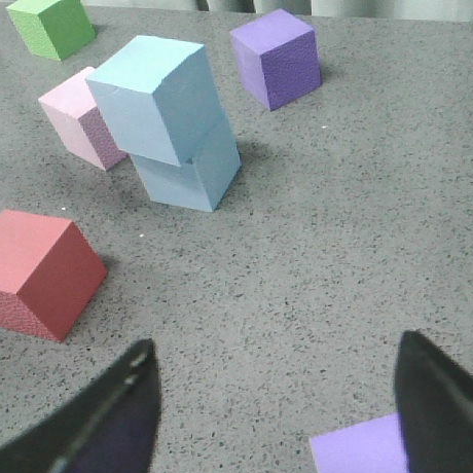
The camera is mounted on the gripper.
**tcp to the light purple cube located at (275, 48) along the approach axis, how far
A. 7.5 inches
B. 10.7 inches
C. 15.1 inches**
C. 15.1 inches

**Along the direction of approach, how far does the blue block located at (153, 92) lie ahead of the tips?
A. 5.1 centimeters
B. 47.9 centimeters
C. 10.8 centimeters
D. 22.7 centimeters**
D. 22.7 centimeters

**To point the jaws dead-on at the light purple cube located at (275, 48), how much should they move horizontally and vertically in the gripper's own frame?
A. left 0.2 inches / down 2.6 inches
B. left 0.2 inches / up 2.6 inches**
B. left 0.2 inches / up 2.6 inches

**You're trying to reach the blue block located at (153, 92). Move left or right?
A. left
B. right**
A. left

